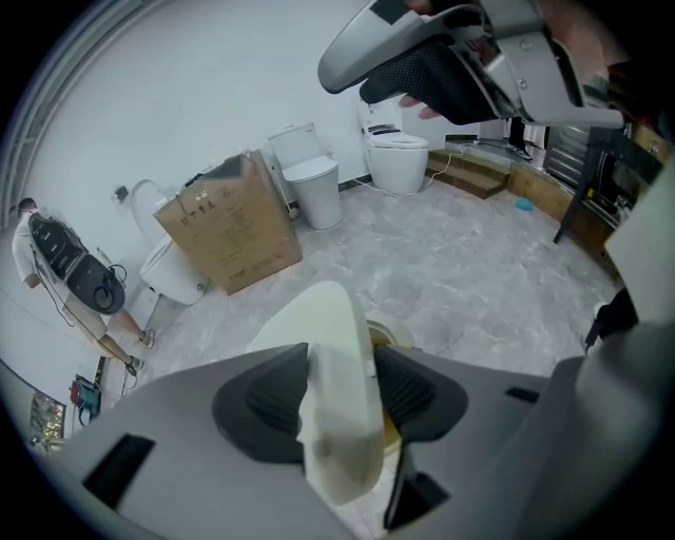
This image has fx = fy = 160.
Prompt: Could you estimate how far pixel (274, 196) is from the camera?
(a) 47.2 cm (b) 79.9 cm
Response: b

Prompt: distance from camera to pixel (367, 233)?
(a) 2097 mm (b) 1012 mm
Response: b

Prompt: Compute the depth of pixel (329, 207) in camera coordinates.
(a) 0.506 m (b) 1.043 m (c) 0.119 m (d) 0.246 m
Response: b

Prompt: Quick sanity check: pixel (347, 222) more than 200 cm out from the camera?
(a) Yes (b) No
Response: b

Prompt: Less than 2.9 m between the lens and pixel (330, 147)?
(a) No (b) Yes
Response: b

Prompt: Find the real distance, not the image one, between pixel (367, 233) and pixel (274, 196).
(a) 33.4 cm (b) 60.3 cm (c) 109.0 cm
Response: b

